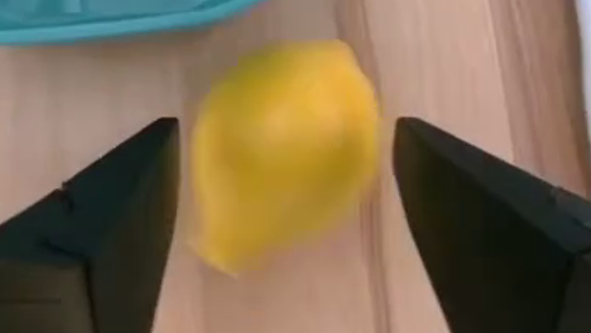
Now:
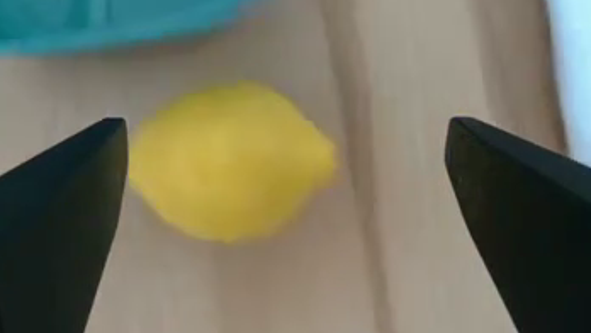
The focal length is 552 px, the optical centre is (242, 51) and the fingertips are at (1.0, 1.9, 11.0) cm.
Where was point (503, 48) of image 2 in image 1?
[527, 60]
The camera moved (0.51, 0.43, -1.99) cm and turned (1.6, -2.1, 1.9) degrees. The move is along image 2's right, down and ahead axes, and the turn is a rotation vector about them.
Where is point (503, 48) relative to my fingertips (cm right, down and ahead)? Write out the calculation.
Same point in image 1: (527, 60)
Lens distortion: small
Without the rotation = (527, 60) rotated by (-1.6, 2.1, -1.9) degrees = (554, 66)
Parallax in x = 554 - 503 = 51 px
Pixels from centre = 554 - 242 = 312 px
Depth = (focal length * move right - pixels from centre * move ahead) / parallax = (552 * 0.51 - 312 * (-1.99)) / 51 = (281.52 - (-620.88)) / 51 = 902.4 / 51 = 17.7 cm
Right of the camera = (x - centre x) * depth / focal length = (503 - 242) * 17.7 / 552 = 8.4 cm
Down from the camera = (y - centre y) * depth / focal length = (48 - 51) * 17.7 / 552 = -0.1 cm
From the fingertips = (right, down, depth) - fingertips = (8.4, -0.1, 17.7) - (1.0, 1.9, 11.0) = (7.4, -2.0, 6.7) cm
Between the fingers? no
